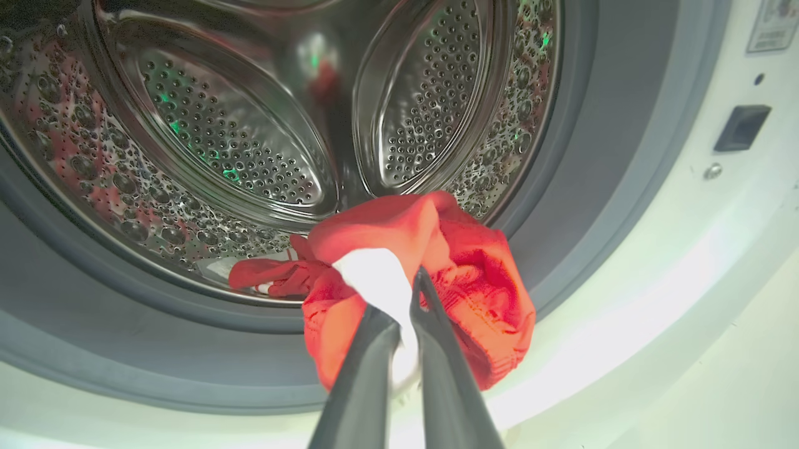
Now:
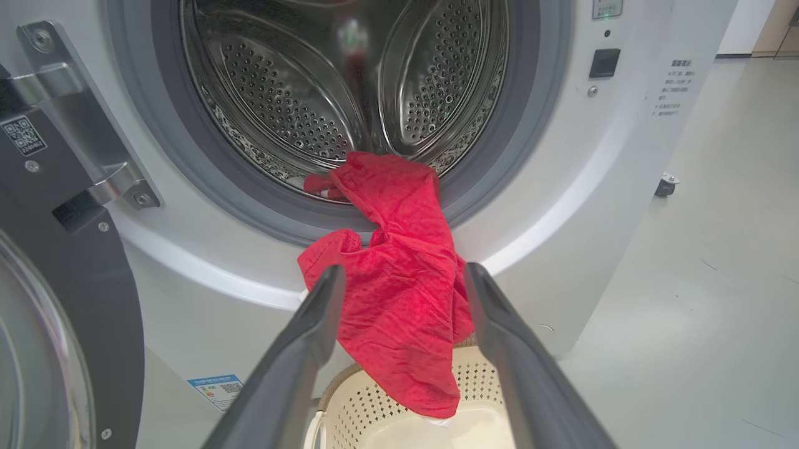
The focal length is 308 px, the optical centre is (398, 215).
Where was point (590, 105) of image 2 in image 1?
[705, 191]
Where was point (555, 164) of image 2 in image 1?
[629, 271]
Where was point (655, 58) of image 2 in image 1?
out of view
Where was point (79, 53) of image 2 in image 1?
out of view
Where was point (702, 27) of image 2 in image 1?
out of view
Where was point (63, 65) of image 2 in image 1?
out of view
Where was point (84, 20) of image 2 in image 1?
out of view
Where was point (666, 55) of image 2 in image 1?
out of view
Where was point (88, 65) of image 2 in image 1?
out of view
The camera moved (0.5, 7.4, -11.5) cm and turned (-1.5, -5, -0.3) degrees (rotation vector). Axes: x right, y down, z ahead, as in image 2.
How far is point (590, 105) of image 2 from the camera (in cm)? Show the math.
Same point in image 1: (705, 191)
Lens distortion: too large to triangulate
Depth: about 24.6 cm
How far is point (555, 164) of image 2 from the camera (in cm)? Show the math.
Same point in image 1: (629, 271)
Lens distortion: small
Corrected for the turn = (629, 271) rotated by (1.5, 5, 0.3) degrees = (673, 268)
Disparity in x = 673 - 555 = 118 px
Pixels from centre = 673 - 398 = 275 px
Depth = (focal length * move right - pixels from centre * move ahead) / disparity = (308 * 0.5 - 275 * (-11.5)) / 118 = (154 - (-3162.5)) / 118 = 3316.5 / 118 = 28.1 cm
